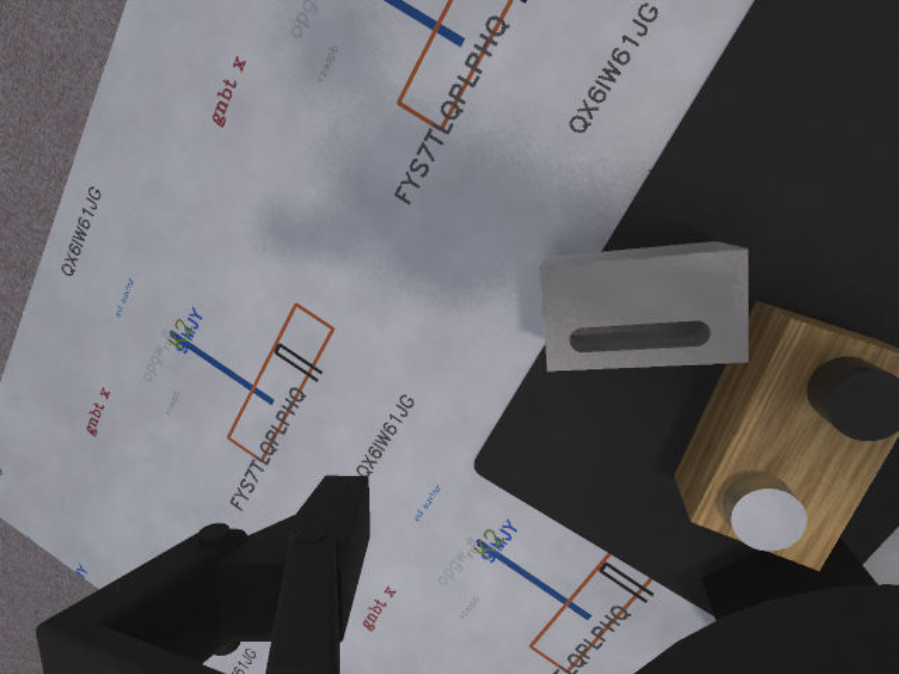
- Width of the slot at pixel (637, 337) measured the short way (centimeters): 1.2 cm
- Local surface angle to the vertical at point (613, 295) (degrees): 90°
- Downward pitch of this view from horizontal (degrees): 72°
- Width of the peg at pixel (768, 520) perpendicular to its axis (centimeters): 3.1 cm
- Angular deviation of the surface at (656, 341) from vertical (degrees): 3°
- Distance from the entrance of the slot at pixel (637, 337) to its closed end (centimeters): 2.3 cm
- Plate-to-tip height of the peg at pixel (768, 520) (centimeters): 1.5 cm
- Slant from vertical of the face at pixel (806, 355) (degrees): 90°
